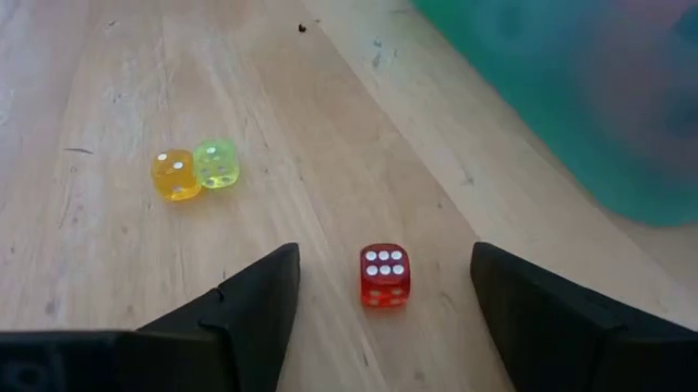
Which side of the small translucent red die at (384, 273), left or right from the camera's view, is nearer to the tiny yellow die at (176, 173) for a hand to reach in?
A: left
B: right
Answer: A
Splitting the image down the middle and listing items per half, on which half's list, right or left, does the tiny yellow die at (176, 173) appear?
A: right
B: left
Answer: B
